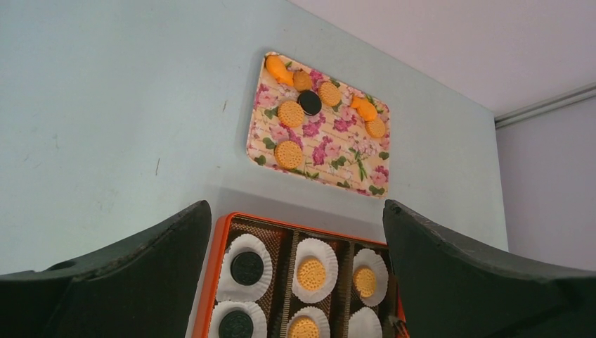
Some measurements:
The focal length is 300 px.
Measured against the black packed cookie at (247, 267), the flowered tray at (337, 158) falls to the right in the image.
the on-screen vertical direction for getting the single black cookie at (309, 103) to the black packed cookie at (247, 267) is down
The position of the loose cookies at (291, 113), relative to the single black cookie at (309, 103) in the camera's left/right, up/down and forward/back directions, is 0.033 m to the left, 0.022 m down and 0.021 m back.
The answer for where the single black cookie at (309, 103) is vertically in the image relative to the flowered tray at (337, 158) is up.
